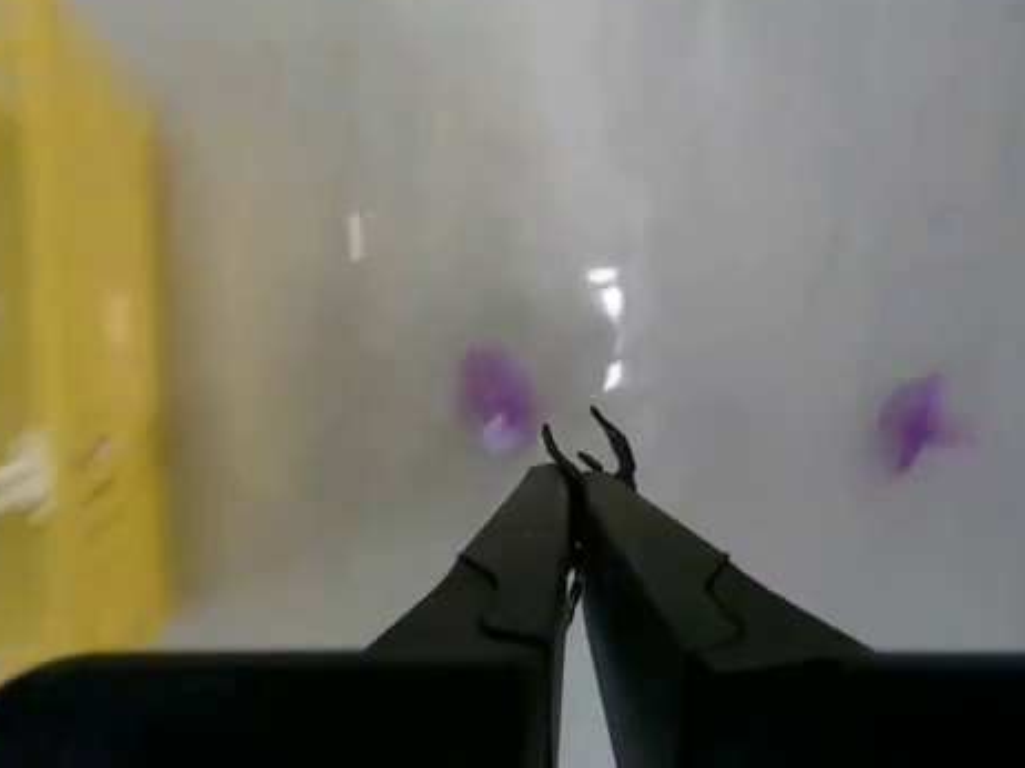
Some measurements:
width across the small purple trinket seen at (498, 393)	1.6cm
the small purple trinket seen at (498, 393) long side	2.5cm
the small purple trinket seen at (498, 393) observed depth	17.0cm
